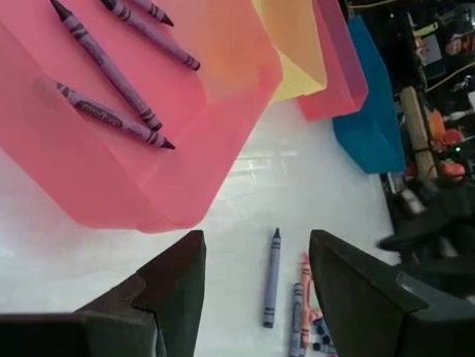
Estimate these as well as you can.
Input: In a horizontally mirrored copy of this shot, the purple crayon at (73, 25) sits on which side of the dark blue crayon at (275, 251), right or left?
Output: Right.
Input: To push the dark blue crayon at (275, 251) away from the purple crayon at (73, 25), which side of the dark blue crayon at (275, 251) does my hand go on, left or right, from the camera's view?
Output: Left.
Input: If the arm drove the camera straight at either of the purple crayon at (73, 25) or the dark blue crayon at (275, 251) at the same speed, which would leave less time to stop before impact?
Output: The purple crayon.
